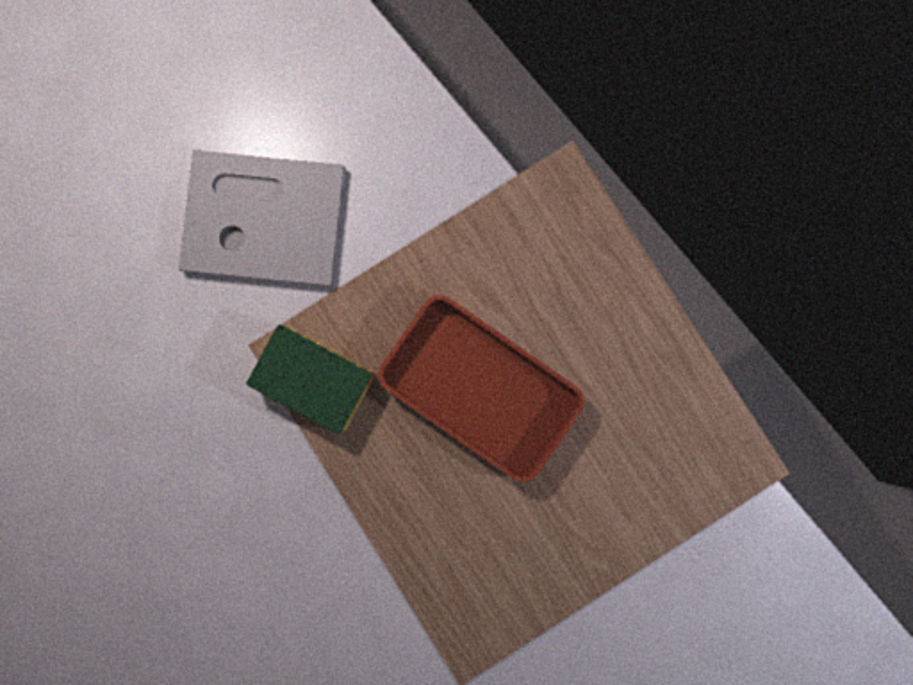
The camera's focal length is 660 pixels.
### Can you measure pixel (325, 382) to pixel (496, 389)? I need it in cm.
18.0

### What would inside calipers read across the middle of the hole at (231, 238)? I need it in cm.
2.8

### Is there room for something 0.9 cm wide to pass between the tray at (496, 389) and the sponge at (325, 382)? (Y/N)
N.

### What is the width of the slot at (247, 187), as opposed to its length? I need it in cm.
2.5

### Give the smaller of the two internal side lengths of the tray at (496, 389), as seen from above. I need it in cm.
10.7

